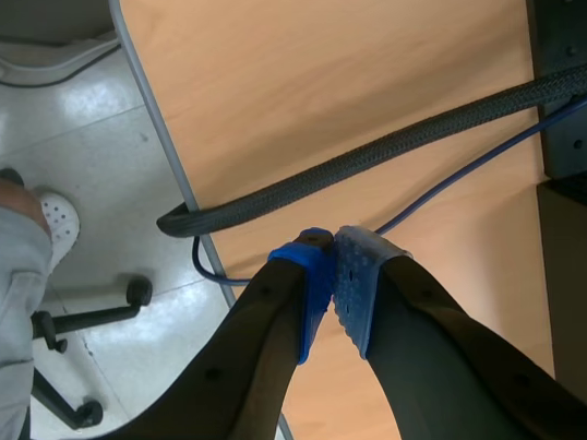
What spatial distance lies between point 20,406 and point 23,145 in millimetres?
597

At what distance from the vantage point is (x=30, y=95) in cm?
92.7

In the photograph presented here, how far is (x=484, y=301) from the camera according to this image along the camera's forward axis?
33.1 centimetres

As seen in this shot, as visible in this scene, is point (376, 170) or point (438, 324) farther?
point (376, 170)

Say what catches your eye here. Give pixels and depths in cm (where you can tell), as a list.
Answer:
- braided black cable [379, 156]
- wood-grain desktop [358, 57]: 26.8 cm

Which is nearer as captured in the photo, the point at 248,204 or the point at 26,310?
the point at 248,204

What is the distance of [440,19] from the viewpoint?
0.263 meters

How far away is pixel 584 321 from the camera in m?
0.289

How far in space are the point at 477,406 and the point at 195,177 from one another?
0.819ft

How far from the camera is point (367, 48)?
0.267m

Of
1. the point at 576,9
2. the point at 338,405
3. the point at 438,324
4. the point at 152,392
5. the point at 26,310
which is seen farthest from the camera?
the point at 152,392

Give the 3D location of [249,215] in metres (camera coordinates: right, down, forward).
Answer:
(-0.028, -0.003, 0.273)

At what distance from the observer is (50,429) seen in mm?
1212

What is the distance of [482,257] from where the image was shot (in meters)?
0.318

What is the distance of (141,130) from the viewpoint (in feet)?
3.152

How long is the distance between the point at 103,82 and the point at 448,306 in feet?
3.270

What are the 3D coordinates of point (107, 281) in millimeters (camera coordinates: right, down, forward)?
(-471, 155, 1081)

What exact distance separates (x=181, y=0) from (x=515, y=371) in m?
0.263
